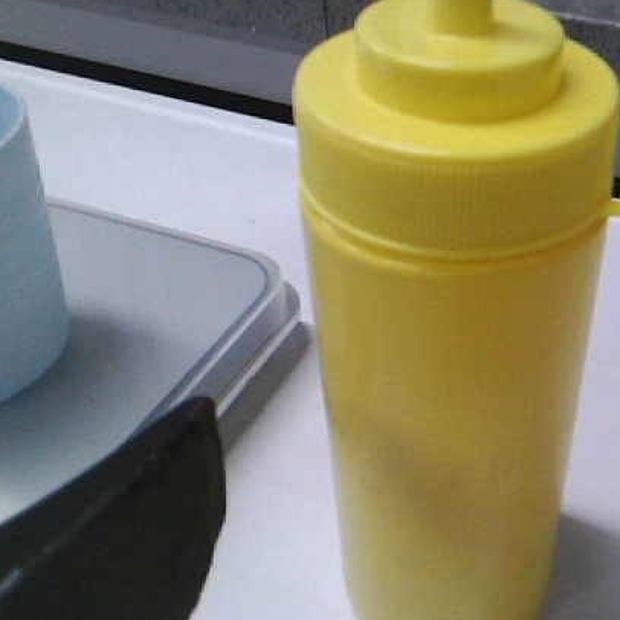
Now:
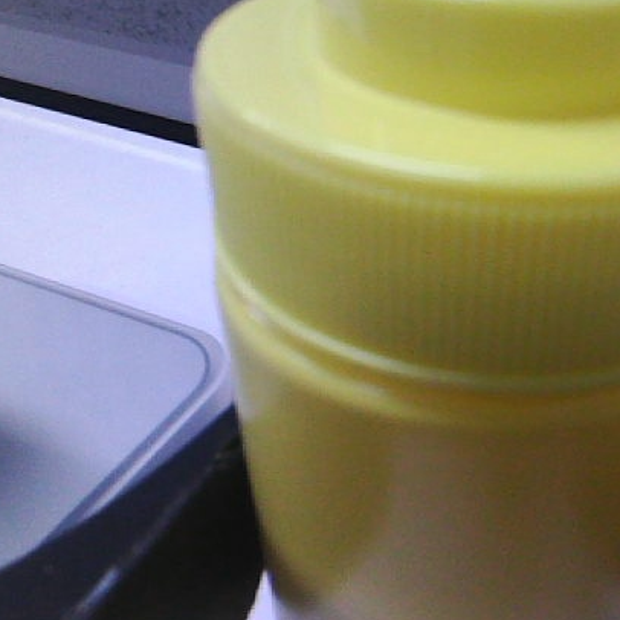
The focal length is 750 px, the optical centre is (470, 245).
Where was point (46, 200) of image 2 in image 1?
[101, 157]
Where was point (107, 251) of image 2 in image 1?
[161, 198]
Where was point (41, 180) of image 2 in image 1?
[94, 141]
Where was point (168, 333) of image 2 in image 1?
[233, 253]
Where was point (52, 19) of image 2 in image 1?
out of view
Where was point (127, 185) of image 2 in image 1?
[168, 143]
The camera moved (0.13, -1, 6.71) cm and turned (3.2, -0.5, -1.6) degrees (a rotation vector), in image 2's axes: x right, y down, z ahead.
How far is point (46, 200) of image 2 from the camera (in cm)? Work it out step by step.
Match in image 1: (101, 157)
Lens distortion: small
With the camera's turn undone = (101, 157) rotated by (-3.2, 0.5, 1.6) degrees = (113, 189)
Shift in x = 113 − 46 = 67 px
Pixels from centre = 113 − 470 = -357 px
Depth = (focal length × move right − pixels from centre × move ahead) / shift = (750 × 0.13 − (-357) × 6.71) / 67 = (97.5 − (-2395.47)) / 67 = 2492.97 / 67 = 37.2 cm
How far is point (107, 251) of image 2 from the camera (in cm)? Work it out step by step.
Match in image 1: (161, 198)
Lens distortion: small
With the camera's turn undone = (161, 198) rotated by (-3.2, 0.5, 1.6) degrees = (170, 232)
Shift in x = 170 − 107 = 63 px
Pixels from centre = 170 − 470 = -300 px
Depth = (focal length × move right − pixels from centre × move ahead) / shift = (750 × 0.13 − (-300) × 6.71) / 63 = (97.5 − (-2013)) / 63 = 2110.5 / 63 = 33.5 cm
